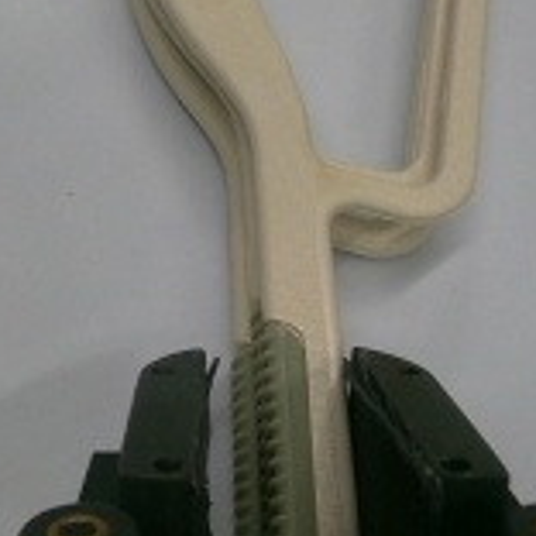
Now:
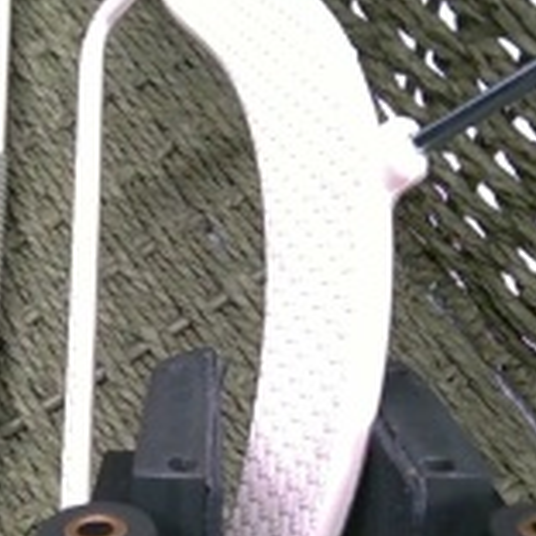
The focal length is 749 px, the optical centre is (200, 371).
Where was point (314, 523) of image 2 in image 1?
moved
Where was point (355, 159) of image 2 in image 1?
moved
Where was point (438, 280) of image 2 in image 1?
out of view
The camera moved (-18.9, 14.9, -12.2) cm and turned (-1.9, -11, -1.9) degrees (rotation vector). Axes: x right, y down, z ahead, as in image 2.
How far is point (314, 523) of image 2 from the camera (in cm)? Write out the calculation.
Match in image 1: it moved, so can't triangulate
Estimated depth: about 8.1 cm
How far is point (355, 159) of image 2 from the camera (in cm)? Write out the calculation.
Match in image 1: it moved, so can't triangulate
Estimated depth: about 7.9 cm
